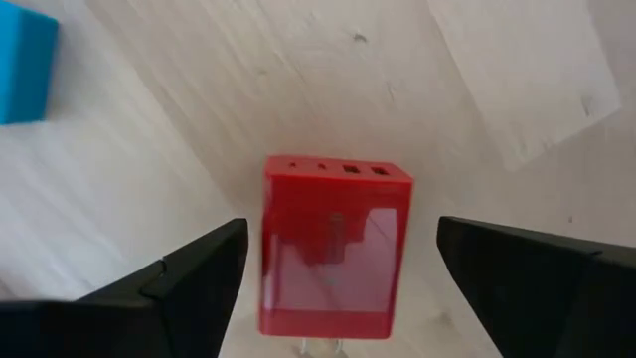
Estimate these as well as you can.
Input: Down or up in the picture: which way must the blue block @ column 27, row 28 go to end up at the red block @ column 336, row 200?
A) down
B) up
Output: A) down
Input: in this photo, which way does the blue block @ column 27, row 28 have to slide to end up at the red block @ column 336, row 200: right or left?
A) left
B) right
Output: B) right
